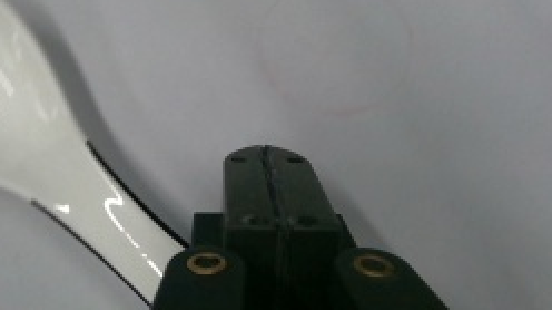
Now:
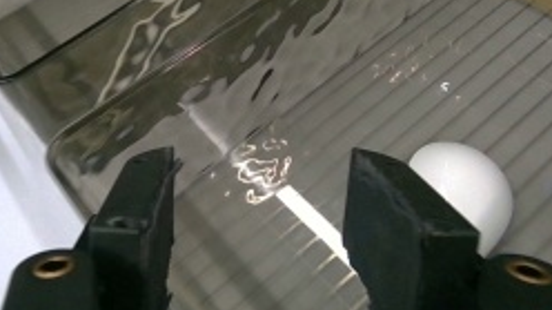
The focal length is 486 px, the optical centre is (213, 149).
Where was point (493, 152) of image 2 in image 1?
out of view
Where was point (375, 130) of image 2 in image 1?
out of view
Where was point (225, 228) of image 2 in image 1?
out of view
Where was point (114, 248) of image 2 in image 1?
on the gripper
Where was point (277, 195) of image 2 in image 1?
out of view
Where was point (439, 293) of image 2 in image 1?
on the gripper
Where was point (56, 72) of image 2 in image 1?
out of view
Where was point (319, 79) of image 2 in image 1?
out of view
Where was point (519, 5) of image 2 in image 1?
out of view
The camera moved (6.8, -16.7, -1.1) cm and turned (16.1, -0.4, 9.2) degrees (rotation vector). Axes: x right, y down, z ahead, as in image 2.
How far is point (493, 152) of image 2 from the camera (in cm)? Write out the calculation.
Match in image 1: out of view, so can't triangulate
Depth by eye ≈ 21.4 cm
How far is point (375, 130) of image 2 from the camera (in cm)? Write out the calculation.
Match in image 1: out of view, so can't triangulate
Depth by eye ≈ 23.1 cm
